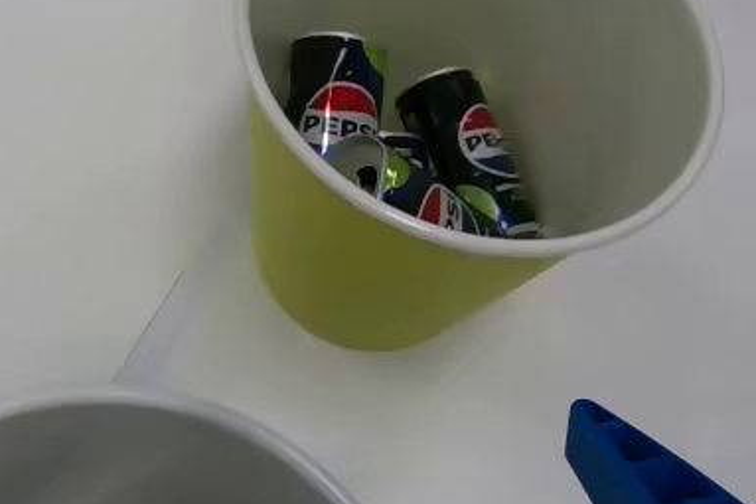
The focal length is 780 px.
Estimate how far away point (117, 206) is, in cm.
50.9
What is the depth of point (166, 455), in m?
0.287
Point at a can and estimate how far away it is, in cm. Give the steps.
Location: (330, 85)
Endpoints: (291, 89), (381, 98)
Span in pixels = √((381 − 291)² + (98 − 89)²) = 90 px
Real span ≈ 4.6 cm
Depth = focal length × real span / span in pixels = 780 × 4.6 / 90 = 39.9 cm
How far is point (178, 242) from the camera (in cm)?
50.4
